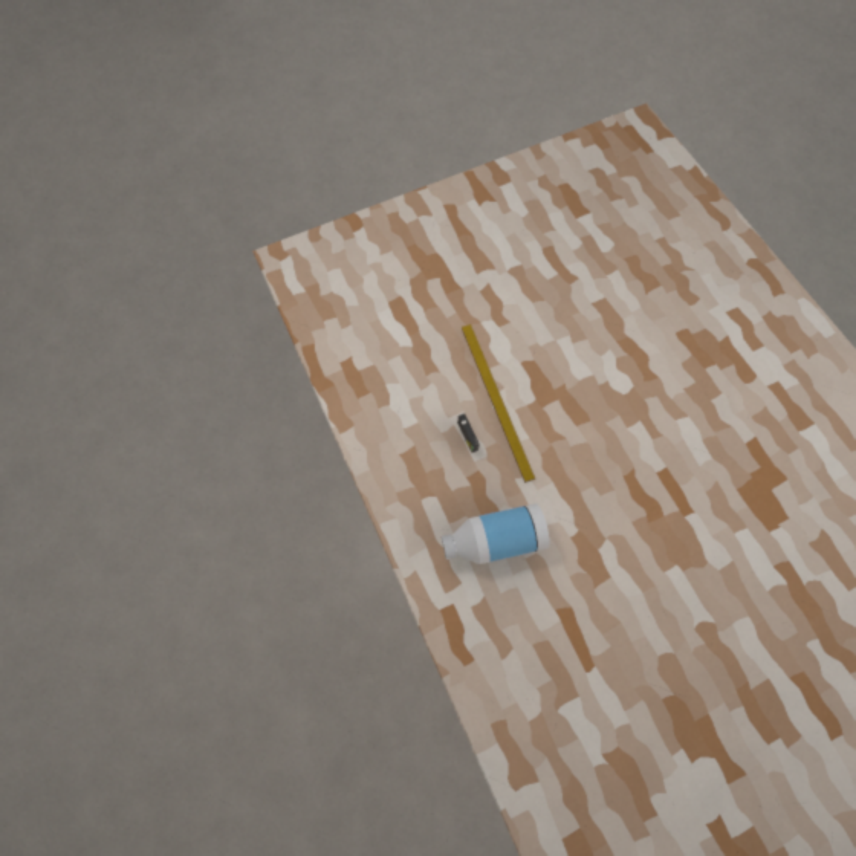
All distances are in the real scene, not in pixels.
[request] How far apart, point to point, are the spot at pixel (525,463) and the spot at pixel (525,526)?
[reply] About 0.111 metres.
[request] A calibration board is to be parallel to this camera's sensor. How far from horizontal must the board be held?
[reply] About 20 degrees.
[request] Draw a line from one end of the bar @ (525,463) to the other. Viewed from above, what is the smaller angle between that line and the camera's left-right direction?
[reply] About 71 degrees.
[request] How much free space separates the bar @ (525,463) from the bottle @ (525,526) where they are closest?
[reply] About 0.041 metres.
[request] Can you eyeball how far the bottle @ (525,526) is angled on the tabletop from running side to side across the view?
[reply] About 12 degrees.
